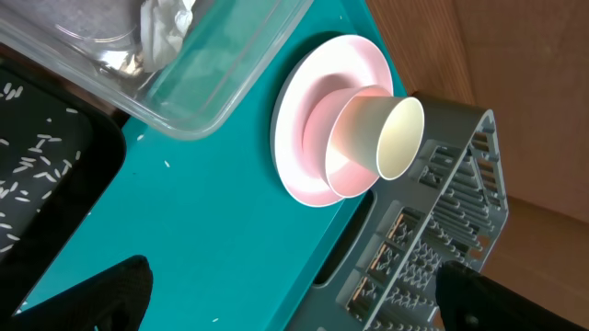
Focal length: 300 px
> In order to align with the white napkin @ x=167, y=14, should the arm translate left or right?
Left.
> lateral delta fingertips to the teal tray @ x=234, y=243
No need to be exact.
6 cm left.
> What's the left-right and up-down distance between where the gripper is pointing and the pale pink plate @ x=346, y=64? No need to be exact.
5 cm right / 3 cm up.
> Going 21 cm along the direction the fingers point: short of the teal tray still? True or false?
False.
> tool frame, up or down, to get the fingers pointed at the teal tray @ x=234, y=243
Down.
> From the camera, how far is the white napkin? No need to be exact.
17 cm.
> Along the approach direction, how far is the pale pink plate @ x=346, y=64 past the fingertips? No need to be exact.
25 cm.
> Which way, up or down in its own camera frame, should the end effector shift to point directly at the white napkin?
Up.
